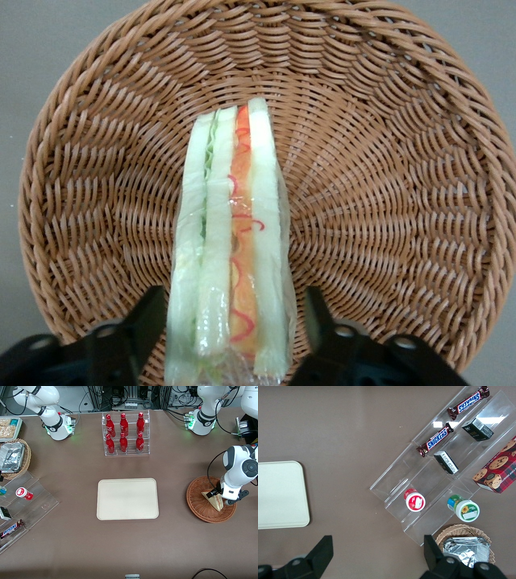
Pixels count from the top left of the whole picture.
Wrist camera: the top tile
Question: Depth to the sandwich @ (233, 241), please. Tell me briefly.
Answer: 5 in from the camera.

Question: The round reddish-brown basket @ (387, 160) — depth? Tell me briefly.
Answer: It's roughly 8 in from the lens.

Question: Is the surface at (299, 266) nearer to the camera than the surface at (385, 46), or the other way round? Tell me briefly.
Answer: The surface at (385, 46) is nearer.

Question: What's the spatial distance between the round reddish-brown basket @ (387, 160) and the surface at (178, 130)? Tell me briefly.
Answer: Somewhere around 6 in.

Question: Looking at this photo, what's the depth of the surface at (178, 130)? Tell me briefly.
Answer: Around 8 in.

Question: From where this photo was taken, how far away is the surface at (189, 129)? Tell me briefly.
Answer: Around 8 in.

